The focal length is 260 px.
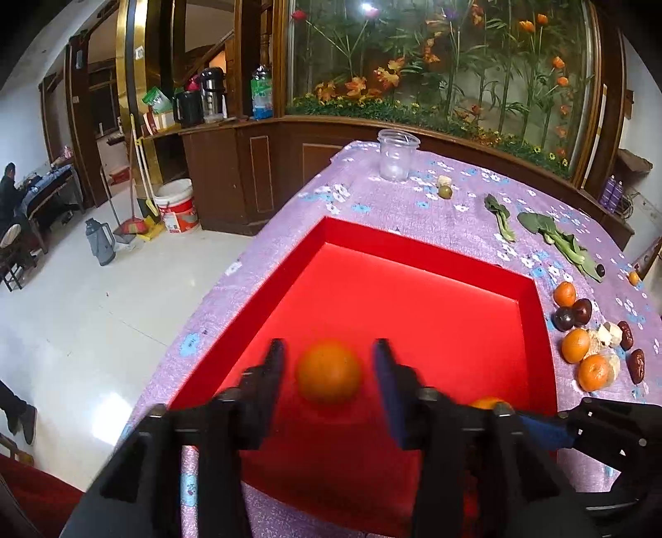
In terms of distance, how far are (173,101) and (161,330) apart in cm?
129.3

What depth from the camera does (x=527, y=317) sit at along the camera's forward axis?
0.193 meters

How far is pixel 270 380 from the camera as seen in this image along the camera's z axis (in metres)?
0.092

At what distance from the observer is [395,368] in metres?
0.094

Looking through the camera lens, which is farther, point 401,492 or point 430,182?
point 430,182

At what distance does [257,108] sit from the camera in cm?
112.9

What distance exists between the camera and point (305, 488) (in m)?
0.109

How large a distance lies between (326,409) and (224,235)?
65.33 inches

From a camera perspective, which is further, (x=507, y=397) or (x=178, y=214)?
(x=178, y=214)

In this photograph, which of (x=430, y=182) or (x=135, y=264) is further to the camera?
(x=135, y=264)

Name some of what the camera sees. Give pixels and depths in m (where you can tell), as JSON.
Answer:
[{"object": "small green fruit", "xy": [445, 191], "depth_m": 0.388}, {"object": "red tray", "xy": [534, 315], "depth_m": 0.181}, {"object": "blurred orange", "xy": [329, 371], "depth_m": 0.135}, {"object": "clear plastic cup", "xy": [398, 154]}]

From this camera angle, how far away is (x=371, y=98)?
1.057 meters

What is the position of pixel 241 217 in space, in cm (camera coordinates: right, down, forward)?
(-55.7, -38.9, 150.2)

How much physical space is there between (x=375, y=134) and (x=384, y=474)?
1331 mm

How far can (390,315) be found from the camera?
0.686 ft

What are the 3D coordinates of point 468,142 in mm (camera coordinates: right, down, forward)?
(698, -690, 1015)

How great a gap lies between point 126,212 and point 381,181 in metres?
2.607

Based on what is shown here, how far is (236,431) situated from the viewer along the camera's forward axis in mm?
67
